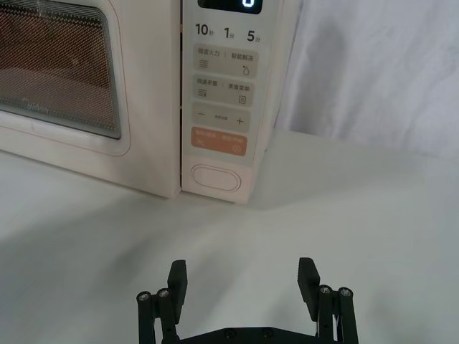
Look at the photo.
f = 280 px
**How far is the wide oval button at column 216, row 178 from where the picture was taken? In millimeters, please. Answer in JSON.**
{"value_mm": 320}

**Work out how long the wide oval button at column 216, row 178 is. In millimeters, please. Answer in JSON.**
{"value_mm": 58}

